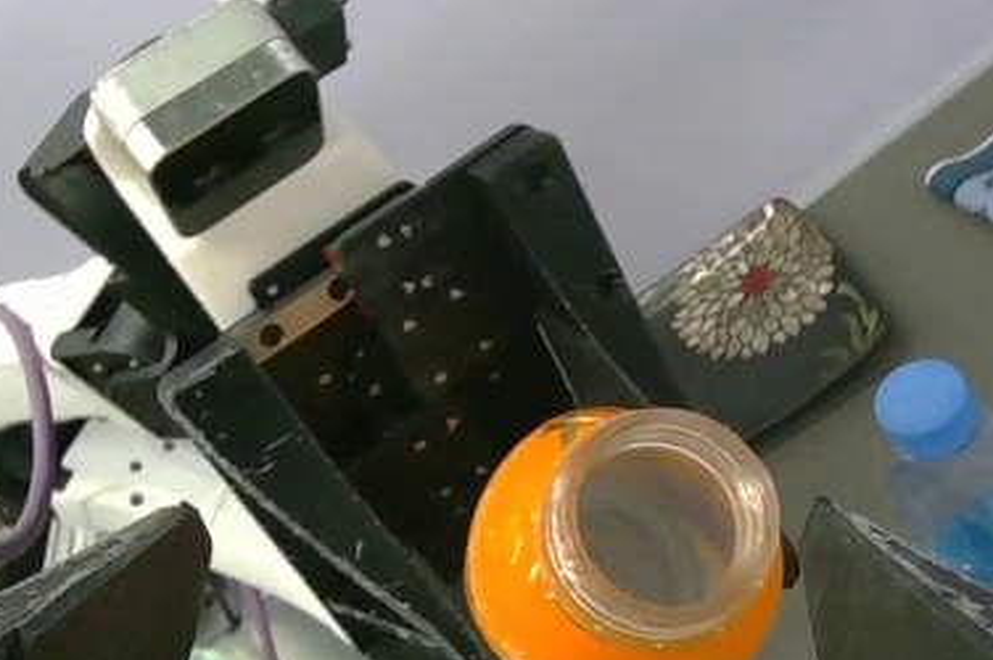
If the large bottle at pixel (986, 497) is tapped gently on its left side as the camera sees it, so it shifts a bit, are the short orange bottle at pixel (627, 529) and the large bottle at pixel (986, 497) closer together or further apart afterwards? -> Further apart.
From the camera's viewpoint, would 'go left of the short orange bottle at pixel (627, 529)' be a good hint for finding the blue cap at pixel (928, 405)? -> No.
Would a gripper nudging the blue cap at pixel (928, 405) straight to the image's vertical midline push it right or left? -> Left.
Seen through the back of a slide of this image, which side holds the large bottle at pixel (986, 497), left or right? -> Left.
